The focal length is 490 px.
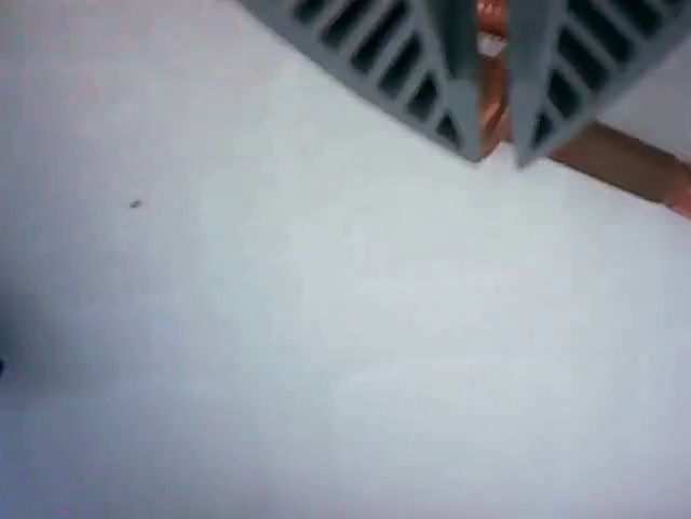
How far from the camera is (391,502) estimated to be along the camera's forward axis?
166 mm

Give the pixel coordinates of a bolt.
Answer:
[632,167]
